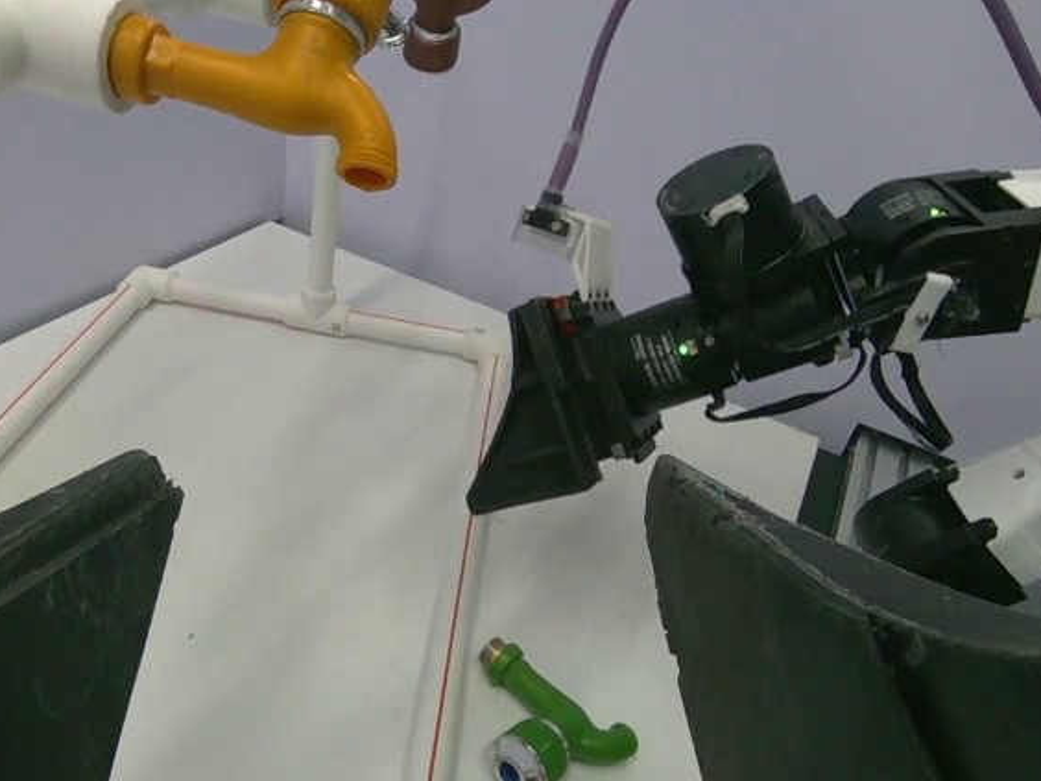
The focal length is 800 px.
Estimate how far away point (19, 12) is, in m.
0.236
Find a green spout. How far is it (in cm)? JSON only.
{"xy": [600, 744], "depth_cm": 46.7}
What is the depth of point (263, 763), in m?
0.453
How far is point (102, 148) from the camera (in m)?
0.785
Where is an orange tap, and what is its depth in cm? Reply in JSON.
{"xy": [290, 89], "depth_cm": 25.1}
